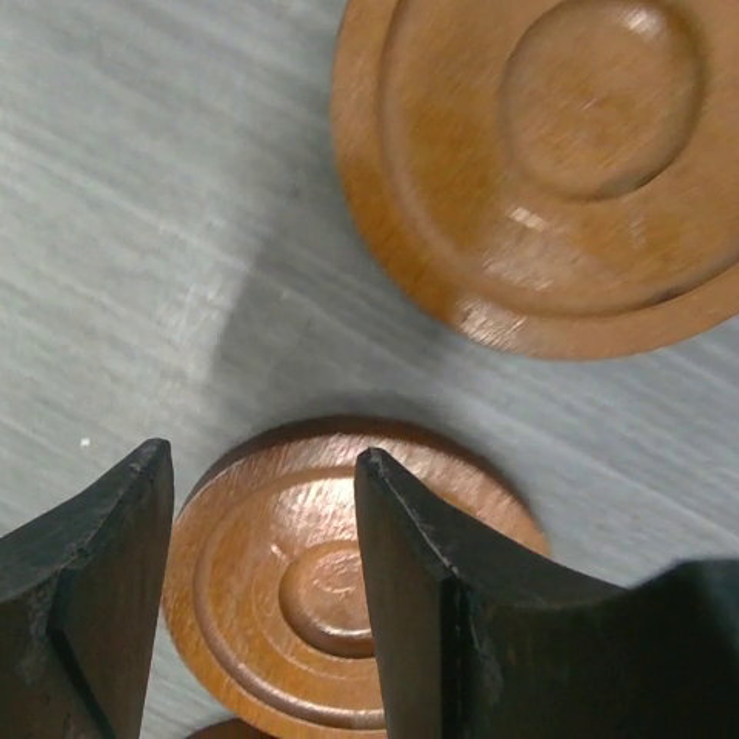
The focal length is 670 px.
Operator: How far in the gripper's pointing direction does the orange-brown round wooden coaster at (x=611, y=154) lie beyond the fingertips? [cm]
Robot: 4.3 centimetres.
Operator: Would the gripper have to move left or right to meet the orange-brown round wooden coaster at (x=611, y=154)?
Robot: Right.
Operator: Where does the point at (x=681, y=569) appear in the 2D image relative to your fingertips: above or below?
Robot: Below.
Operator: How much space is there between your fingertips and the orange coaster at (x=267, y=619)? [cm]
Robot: 6.7 centimetres.
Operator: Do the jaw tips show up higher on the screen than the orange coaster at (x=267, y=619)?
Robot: Yes.
